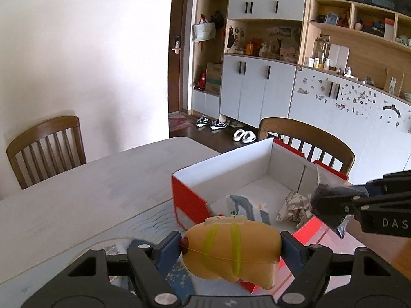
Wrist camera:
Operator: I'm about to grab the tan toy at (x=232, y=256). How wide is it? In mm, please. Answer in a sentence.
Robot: A grasp on the tan toy at (x=232, y=256) requires a jaw opening of about 43 mm.
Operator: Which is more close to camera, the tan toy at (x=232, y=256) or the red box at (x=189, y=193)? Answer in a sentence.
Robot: Depth-wise, of the tan toy at (x=232, y=256) and the red box at (x=189, y=193), the nearer is the tan toy.
